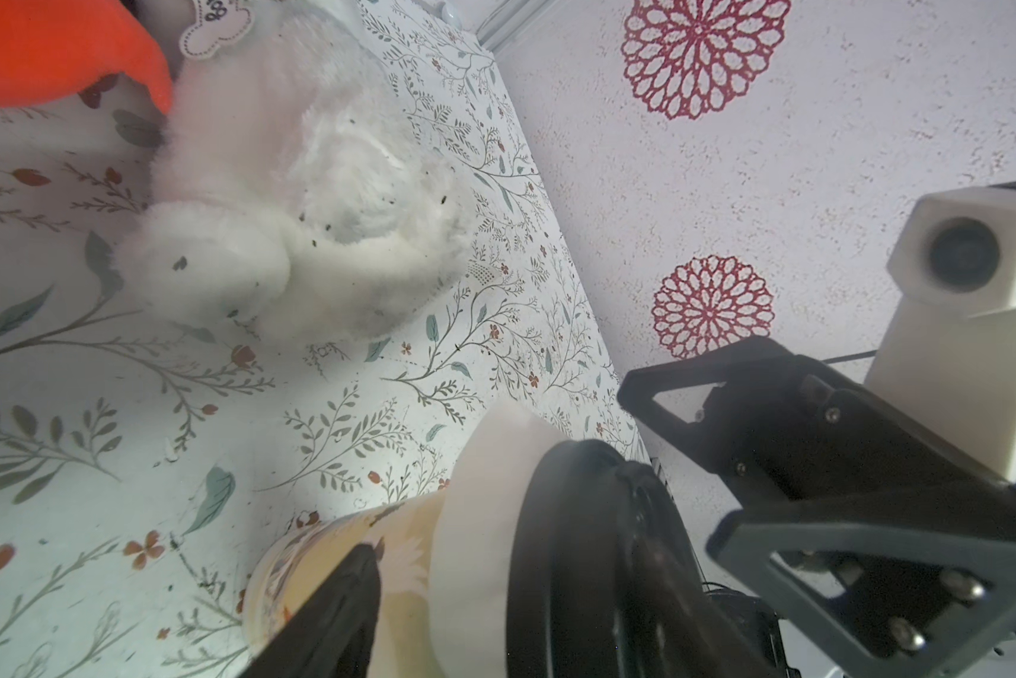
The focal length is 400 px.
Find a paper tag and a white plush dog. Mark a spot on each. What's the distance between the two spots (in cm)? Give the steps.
Paper tag: at (223, 23), depth ≈ 17.2 cm
White plush dog: at (306, 221), depth ≈ 14.1 cm
Offset across the image ≈ 10.3 cm
Depth offset = 17.2 - 14.1 = 3.1 cm
Straight-line distance = √(offset across the image² + depth offset²) = √(10.3² + 3.1²) = 10.8 cm
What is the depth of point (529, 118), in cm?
67.9
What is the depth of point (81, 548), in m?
0.15
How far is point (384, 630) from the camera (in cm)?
10.8
